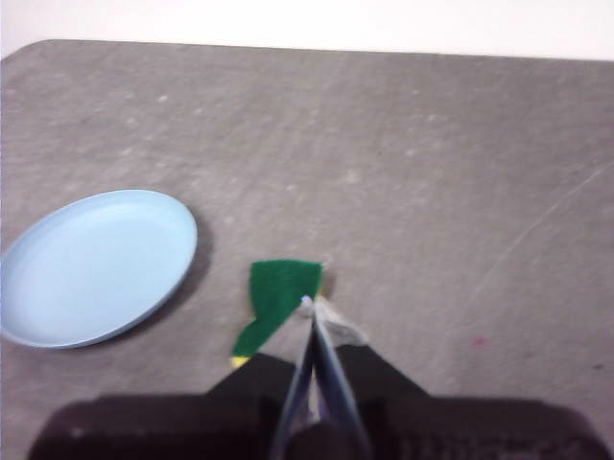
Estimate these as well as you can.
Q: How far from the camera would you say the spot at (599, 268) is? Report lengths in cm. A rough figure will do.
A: 41
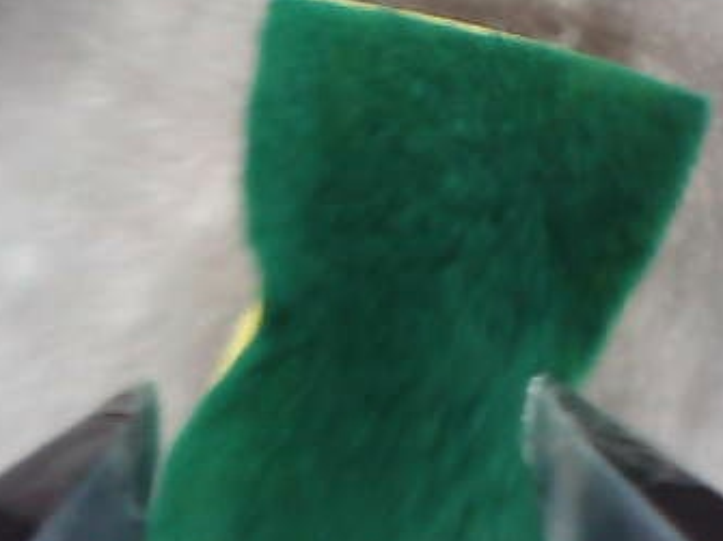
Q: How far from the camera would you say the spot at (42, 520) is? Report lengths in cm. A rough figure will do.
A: 9
